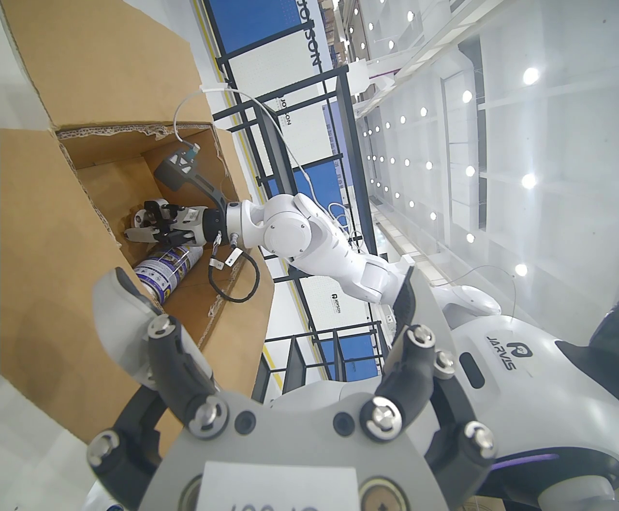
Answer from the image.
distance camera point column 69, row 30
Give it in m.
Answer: I'd say 0.148 meters.
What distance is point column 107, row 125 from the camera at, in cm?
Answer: I'd say 18.9 centimeters.
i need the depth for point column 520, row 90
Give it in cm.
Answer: Maybe 311.1 centimeters.
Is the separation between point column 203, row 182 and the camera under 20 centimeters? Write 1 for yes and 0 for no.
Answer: 0
